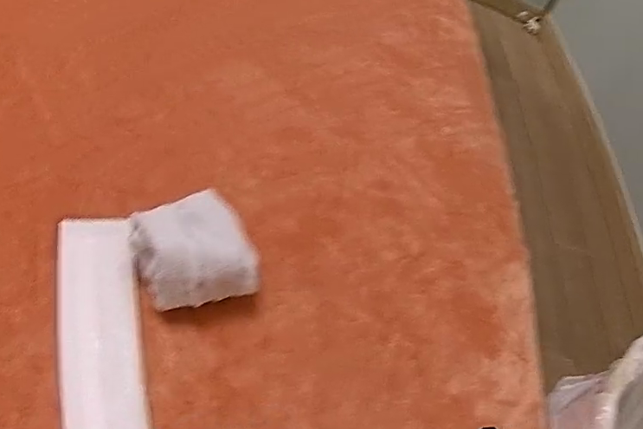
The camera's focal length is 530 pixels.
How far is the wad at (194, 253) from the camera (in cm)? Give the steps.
True size ≈ 5.5 cm
Edges: (177, 201), (211, 303)
Apparent size = √((211 - 177)² + (303 - 201)²) = 108 px
Distance from the camera = focal length × true size / apparent size = 530 × 5.5 / 108 = 27.0 cm
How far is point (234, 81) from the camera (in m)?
0.371
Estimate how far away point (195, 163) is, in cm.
32.5
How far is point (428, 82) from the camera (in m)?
0.449
